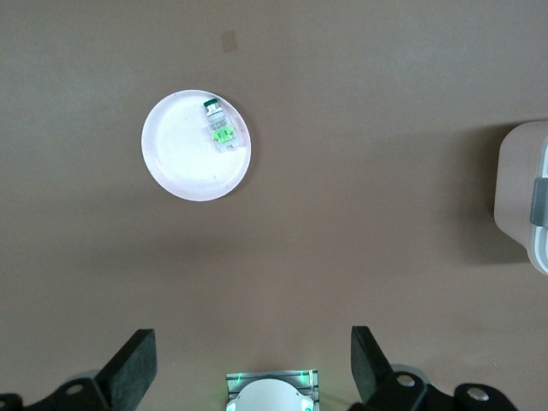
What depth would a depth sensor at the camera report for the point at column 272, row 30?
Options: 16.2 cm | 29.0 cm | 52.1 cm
52.1 cm
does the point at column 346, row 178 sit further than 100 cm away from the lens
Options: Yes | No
No
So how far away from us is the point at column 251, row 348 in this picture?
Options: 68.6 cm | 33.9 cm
68.6 cm
